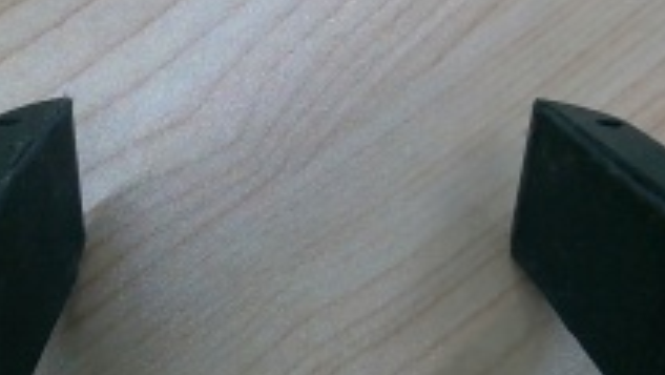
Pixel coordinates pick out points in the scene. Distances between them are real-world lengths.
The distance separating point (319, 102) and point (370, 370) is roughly 0.045 meters.
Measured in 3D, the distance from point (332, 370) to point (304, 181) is 0.030 meters.
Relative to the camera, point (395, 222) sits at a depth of 0.109 meters.
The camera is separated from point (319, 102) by 0.116 meters.
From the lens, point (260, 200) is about 0.108 meters away.
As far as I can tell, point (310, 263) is 0.104 meters from the camera.
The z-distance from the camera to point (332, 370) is 0.098 meters.
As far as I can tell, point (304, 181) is 0.110 meters from the camera.
